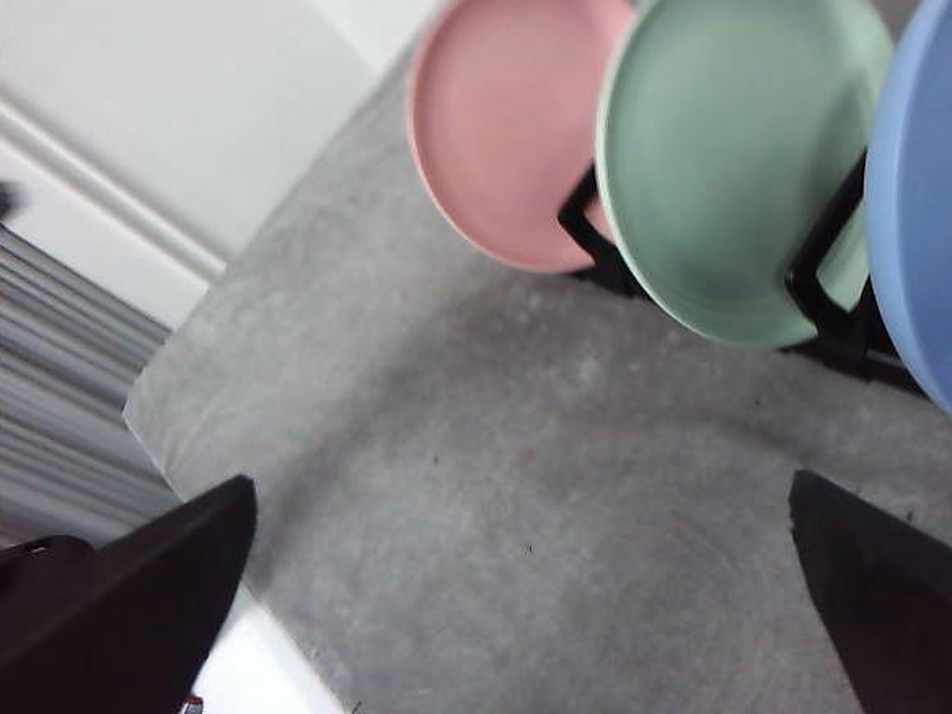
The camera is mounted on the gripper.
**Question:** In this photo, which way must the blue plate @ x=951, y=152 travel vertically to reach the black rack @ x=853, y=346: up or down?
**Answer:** down

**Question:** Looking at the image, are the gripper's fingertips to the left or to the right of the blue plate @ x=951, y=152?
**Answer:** left

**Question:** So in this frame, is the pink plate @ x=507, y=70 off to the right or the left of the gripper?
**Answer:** left

